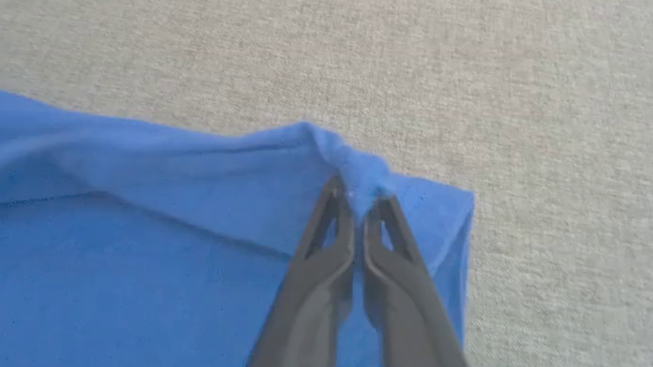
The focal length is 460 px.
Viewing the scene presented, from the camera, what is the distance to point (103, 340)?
0.13 metres

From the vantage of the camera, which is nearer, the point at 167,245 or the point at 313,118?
the point at 167,245

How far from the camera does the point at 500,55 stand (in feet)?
0.59

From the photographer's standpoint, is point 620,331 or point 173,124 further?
point 173,124

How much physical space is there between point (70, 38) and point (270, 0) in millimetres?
80

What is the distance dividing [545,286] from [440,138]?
0.06 m

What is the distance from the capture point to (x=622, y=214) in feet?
0.50

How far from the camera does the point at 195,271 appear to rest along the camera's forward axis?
138 millimetres

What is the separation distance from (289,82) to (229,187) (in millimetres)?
51

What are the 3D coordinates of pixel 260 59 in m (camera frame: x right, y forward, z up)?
(-0.025, 0.175, 0.048)

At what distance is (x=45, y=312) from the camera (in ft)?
0.44

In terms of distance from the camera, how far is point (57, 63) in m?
0.17

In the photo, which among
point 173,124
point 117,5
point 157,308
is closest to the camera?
point 157,308

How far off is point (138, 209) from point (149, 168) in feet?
0.04

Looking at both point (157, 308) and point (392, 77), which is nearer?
point (157, 308)

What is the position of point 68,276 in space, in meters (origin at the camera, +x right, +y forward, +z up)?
(-0.076, 0.138, -0.027)

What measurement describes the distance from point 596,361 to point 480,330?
0.114ft

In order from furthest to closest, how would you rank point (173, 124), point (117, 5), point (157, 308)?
point (117, 5)
point (173, 124)
point (157, 308)

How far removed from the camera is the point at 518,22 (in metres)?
0.19

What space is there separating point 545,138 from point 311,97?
87 mm

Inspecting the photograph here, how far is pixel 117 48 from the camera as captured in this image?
0.577 ft

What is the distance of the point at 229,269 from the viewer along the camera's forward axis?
138 millimetres

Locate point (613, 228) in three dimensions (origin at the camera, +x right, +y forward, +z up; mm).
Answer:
(95, 151, -15)
